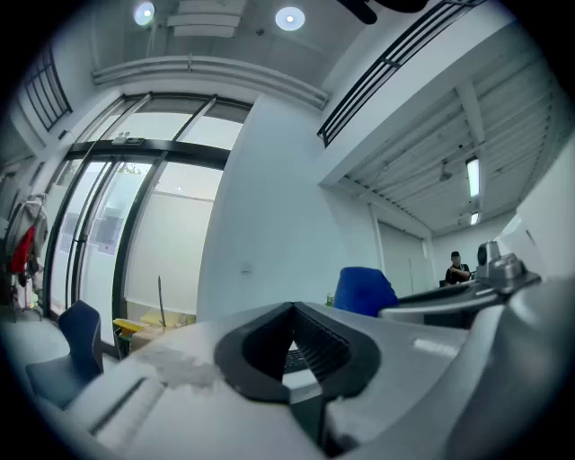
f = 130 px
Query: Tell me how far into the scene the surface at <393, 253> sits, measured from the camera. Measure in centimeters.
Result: 237.0 centimeters
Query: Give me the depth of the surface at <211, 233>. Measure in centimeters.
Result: 103.3 centimeters
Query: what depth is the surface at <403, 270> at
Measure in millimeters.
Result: 2413 millimeters
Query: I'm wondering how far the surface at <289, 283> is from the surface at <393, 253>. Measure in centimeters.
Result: 240.0 centimeters
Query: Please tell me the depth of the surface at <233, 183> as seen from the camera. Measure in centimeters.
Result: 124.0 centimeters
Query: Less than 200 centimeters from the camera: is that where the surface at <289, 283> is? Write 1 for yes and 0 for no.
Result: 1
